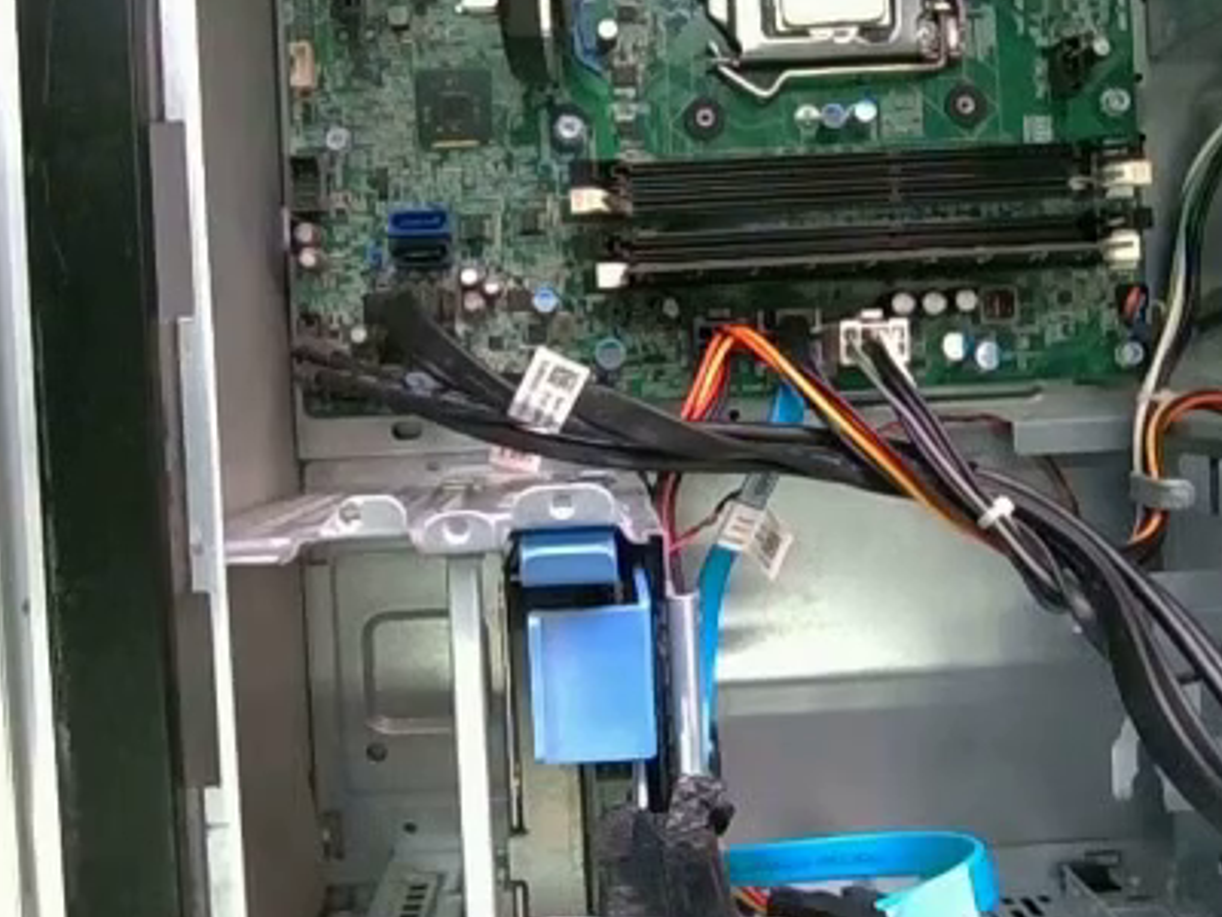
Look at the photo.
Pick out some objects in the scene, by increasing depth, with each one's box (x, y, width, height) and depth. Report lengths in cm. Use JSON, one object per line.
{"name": "blue plastic latch", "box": [519, 529, 101, 61], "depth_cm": 20.2}
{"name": "blue plastic latch", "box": [525, 569, 132, 195], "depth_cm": 20.7}
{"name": "silver metal bracket", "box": [226, 471, 434, 94], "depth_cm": 20.7}
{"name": "light blue strap", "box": [697, 382, 110, 345], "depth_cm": 31.6}
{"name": "black RAM slot", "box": [605, 217, 507, 70], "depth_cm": 33.8}
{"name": "black RAM slot", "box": [602, 147, 498, 76], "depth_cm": 33.9}

